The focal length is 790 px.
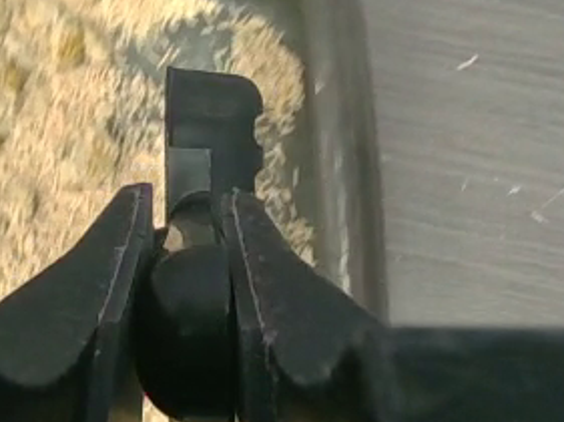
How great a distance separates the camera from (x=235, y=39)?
16.61 inches

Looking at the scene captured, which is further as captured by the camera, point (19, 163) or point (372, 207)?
point (19, 163)

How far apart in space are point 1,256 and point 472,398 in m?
0.362

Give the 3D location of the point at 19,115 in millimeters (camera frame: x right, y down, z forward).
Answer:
(-133, -48, 387)

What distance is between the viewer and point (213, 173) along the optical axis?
0.200m

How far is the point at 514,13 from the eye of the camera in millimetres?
440

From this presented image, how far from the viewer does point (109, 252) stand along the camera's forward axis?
0.107m

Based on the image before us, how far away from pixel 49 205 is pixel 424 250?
190 mm

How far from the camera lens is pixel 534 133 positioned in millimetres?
430

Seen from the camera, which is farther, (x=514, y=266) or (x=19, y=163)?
(x=514, y=266)

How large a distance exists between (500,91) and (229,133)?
0.265m

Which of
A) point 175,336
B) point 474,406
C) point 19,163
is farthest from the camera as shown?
point 19,163

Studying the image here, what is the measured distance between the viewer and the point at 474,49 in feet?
1.428

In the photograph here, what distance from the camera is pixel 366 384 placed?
0.130ft

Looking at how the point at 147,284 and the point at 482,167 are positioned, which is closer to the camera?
the point at 147,284

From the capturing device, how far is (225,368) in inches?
4.12

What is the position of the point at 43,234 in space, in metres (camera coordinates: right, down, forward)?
(-0.116, 0.011, 0.379)

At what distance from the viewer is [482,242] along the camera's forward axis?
1.372 feet

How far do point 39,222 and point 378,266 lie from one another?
0.534 feet

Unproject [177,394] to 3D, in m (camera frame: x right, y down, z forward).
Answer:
(-0.014, 0.024, 0.106)

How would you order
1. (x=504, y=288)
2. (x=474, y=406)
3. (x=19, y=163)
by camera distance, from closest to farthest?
1. (x=474, y=406)
2. (x=19, y=163)
3. (x=504, y=288)

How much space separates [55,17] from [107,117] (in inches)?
2.41

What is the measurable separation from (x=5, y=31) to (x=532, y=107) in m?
0.284
